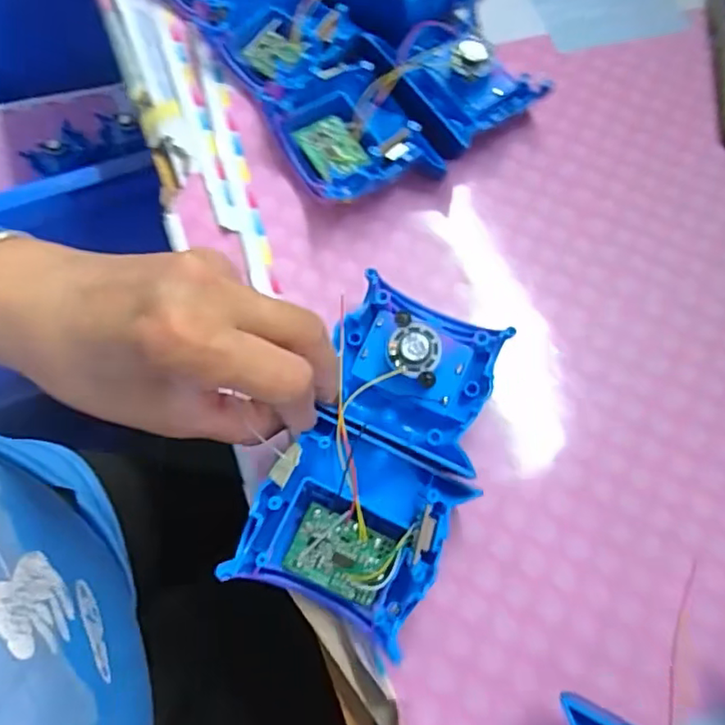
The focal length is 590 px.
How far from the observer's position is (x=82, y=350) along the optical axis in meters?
0.222

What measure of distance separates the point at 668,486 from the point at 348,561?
169mm

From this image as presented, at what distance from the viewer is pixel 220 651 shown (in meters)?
0.405

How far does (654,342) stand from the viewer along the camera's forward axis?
1.074 feet

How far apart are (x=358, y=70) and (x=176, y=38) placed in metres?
0.141

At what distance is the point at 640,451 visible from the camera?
1.001 feet

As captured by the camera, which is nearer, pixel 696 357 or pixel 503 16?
pixel 696 357

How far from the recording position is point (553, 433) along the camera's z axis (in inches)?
12.11

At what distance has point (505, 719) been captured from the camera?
260 millimetres

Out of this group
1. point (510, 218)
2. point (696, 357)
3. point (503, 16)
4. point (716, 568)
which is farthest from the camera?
point (503, 16)

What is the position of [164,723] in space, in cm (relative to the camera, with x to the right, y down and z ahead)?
(-12.0, 22.0, 37.1)

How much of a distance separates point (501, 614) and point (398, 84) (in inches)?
11.61

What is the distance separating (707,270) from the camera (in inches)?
13.69

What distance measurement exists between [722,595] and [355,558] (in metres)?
0.178

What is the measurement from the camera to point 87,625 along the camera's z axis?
0.983 feet

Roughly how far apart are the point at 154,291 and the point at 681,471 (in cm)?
26.9

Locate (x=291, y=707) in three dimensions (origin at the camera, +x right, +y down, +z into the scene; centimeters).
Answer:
(-4.5, 21.9, 38.2)

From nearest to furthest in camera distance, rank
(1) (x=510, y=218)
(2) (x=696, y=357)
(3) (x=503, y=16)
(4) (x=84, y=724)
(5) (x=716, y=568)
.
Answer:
(4) (x=84, y=724) → (5) (x=716, y=568) → (2) (x=696, y=357) → (1) (x=510, y=218) → (3) (x=503, y=16)

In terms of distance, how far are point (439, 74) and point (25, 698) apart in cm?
36.6

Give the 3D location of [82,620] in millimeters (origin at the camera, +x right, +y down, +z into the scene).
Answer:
(-136, 126, 297)

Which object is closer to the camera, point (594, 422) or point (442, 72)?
point (594, 422)

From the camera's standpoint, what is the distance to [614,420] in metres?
0.312

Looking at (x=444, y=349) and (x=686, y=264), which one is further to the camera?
(x=686, y=264)
